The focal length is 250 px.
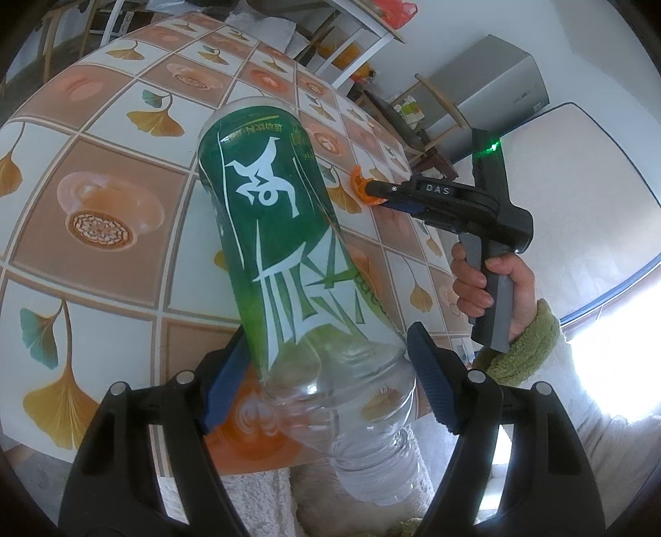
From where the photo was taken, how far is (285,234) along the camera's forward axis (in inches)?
4.15

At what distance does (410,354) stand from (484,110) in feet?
7.27

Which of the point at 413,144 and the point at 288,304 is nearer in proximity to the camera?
the point at 288,304

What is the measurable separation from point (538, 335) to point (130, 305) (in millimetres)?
317

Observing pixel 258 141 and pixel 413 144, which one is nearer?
pixel 258 141

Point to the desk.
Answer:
(103, 198)

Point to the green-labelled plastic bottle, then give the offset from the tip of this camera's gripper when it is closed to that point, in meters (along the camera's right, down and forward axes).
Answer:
(289, 264), offset (-0.017, -0.034, -0.028)

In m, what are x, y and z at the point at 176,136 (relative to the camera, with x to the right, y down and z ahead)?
(-0.115, -0.095, 0.144)

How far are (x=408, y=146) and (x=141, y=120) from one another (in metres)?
1.18

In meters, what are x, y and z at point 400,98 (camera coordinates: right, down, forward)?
(0.419, -1.013, 1.271)

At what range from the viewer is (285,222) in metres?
0.11

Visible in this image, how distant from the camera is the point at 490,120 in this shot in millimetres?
1549

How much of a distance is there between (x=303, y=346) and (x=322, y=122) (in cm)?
32.5

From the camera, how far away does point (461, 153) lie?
1.86m

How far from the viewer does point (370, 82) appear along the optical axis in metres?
1.66

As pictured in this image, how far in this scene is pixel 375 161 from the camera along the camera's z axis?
1.265ft

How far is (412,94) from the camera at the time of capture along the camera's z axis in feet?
6.20

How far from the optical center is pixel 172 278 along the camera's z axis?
0.11 metres
